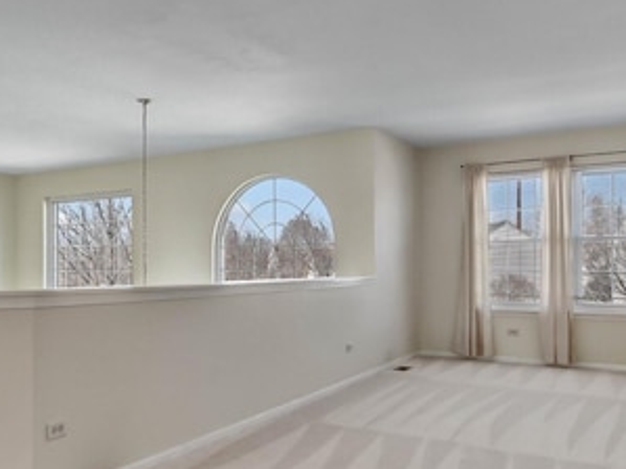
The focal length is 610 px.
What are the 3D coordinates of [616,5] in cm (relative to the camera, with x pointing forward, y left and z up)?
(369, -161, 125)

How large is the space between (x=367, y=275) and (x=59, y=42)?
3901 millimetres

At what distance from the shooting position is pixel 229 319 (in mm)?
4210

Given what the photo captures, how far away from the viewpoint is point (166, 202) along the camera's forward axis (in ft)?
25.4

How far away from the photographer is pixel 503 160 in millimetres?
7345

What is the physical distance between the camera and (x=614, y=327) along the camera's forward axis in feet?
22.8

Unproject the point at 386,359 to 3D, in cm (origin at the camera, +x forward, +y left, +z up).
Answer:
(684, -73, -134)

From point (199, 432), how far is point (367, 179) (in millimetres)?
3480

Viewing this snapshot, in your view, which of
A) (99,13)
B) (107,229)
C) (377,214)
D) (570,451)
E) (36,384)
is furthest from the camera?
(107,229)

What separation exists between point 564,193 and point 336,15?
4.28 m

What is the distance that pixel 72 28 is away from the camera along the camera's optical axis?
11.5ft

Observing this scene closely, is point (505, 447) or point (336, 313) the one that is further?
point (336, 313)

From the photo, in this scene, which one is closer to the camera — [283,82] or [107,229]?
[283,82]

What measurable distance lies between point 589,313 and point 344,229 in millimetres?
2709

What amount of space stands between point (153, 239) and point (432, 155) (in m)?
3.63

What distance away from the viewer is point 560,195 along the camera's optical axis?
7036 millimetres

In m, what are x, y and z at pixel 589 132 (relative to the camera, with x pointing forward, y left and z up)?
(7.05, -2.81, 1.07)

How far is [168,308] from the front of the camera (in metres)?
3.65

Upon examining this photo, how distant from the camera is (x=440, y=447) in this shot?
13.4 ft

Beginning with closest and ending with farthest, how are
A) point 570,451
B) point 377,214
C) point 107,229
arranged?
point 570,451
point 377,214
point 107,229

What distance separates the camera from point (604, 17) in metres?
3.87

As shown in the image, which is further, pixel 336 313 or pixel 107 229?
pixel 107 229

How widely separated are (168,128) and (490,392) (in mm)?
3945
